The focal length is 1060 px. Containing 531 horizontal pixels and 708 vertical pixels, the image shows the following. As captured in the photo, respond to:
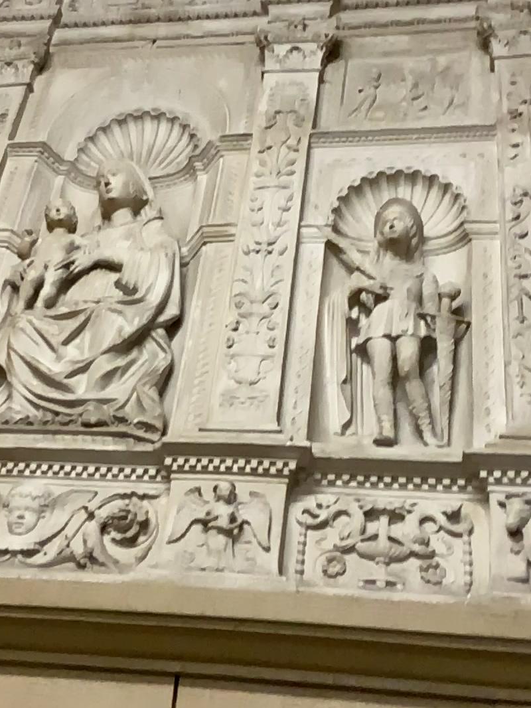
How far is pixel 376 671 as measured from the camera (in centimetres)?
169

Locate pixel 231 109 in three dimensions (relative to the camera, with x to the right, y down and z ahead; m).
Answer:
(-0.08, -0.62, 2.69)

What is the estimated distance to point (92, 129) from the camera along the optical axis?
2743mm

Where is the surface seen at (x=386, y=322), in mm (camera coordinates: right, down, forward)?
(250, -64, 2209)

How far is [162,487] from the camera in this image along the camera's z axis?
6.54 feet

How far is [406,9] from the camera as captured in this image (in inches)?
110

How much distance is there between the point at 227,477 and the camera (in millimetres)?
1988

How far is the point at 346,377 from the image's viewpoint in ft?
7.09

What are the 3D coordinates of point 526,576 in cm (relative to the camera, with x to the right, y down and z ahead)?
(43, 37, 177)

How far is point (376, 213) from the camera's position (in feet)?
7.89

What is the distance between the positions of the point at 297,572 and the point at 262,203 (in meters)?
0.93

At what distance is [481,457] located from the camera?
192 cm

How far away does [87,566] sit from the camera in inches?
75.4

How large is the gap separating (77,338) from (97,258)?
9.4 inches
